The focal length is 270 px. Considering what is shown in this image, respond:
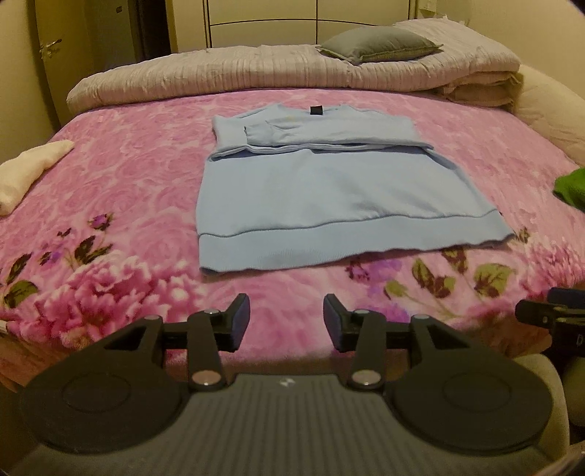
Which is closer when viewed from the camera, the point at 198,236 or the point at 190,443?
the point at 190,443

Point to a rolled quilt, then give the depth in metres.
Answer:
(256, 72), 0.782 metres

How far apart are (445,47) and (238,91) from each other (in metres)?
0.856

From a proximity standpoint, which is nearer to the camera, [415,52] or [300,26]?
[415,52]

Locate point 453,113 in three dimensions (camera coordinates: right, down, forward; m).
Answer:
(0.573, -0.421, 0.755)

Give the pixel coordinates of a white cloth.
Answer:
(28, 171)

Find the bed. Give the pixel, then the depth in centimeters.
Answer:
(120, 171), 47.2 centimeters

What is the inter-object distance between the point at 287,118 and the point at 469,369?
2.055 ft

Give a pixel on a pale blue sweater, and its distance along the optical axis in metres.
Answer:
(321, 191), 0.379 metres

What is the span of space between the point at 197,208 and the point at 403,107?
2.327 ft

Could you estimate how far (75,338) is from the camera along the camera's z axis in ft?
0.709

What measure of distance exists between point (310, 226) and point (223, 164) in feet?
0.719

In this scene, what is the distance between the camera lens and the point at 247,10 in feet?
5.335

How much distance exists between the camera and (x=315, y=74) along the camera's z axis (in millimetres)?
800

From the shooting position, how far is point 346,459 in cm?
3.6

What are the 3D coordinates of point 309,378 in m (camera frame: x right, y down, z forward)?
(0.006, 0.035, 0.062)

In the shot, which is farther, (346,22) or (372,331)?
(346,22)

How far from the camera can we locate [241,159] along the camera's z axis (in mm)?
469

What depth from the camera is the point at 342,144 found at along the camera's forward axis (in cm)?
50.0

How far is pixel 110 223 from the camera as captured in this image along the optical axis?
34.9 centimetres

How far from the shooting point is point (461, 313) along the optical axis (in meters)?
0.247
